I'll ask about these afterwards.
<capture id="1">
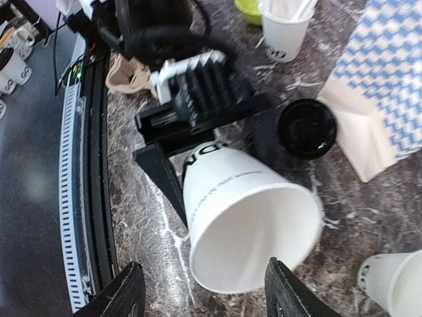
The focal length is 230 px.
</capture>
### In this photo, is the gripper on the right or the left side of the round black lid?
Left.

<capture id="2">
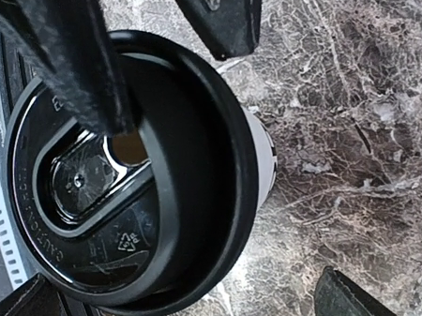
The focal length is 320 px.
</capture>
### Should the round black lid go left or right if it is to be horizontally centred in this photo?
Right.

